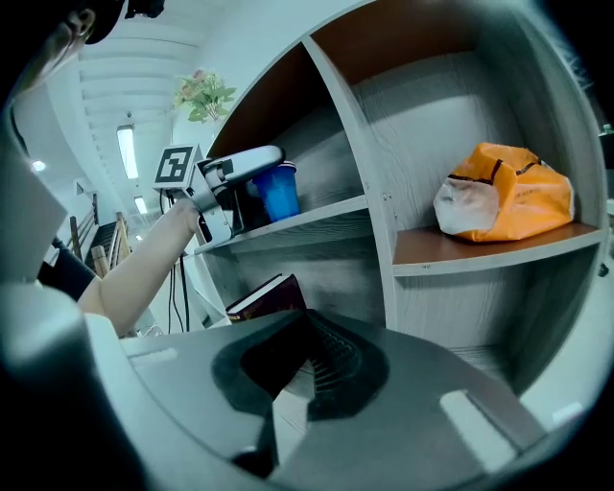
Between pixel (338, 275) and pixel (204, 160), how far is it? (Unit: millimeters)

Roughly 322 millimetres.

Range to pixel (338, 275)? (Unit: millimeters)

Roughly 320 millimetres.

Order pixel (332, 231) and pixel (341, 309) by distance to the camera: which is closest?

Pixel (332, 231).

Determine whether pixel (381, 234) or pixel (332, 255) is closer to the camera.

Pixel (381, 234).

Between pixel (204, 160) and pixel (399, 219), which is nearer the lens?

Pixel (204, 160).

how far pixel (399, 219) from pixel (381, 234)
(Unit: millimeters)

Roughly 131 millimetres.

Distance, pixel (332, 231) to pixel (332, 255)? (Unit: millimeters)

Roughly 59 millimetres.

